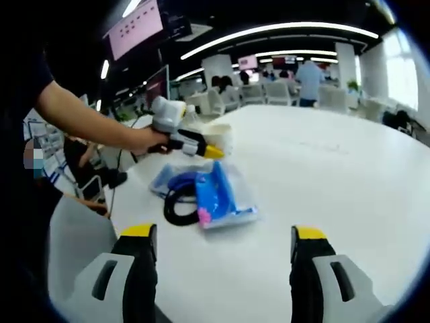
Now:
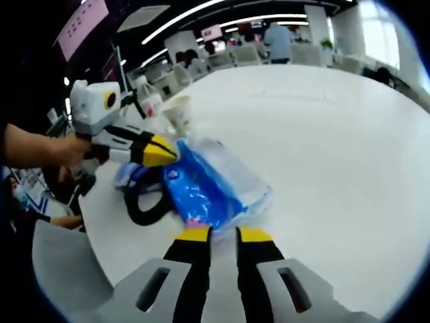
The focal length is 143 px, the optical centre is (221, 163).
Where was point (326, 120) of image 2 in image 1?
[332, 170]
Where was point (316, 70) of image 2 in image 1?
[338, 118]
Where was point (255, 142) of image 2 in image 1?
[274, 181]
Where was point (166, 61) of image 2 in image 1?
[200, 80]
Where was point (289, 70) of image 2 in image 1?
[314, 116]
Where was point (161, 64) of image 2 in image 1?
[195, 83]
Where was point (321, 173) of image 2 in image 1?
[317, 210]
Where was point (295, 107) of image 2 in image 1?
[311, 156]
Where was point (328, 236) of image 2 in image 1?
hidden
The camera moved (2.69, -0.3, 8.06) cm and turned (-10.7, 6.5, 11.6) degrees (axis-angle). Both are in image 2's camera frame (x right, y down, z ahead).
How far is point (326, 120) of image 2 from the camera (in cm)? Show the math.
In image 1: (332, 170)
Lens distortion: too large to triangulate
Depth by eye ≈ 23.3 cm
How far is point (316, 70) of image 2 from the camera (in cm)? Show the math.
In image 1: (338, 118)
Lens distortion: too large to triangulate
Depth by eye ≈ 50.7 cm
